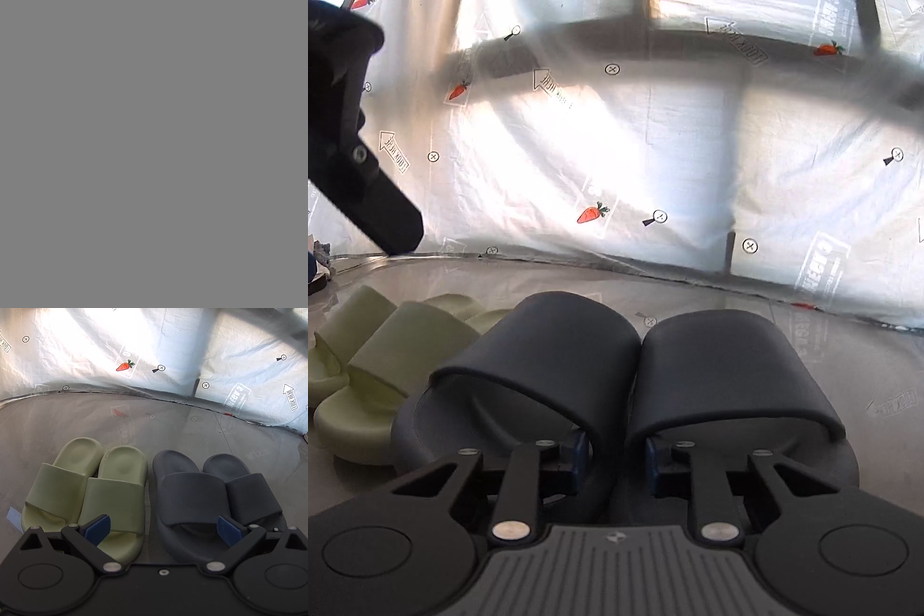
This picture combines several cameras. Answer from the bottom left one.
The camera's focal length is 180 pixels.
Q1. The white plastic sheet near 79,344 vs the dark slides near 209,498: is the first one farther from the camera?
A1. Yep.

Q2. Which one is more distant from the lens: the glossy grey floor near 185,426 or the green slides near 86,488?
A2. The glossy grey floor.

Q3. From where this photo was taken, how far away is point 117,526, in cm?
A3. 23.9 centimetres.

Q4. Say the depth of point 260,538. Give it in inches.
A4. 2.7 inches.

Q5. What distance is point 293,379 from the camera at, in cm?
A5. 53.9 centimetres.

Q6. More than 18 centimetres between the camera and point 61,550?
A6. Nope.

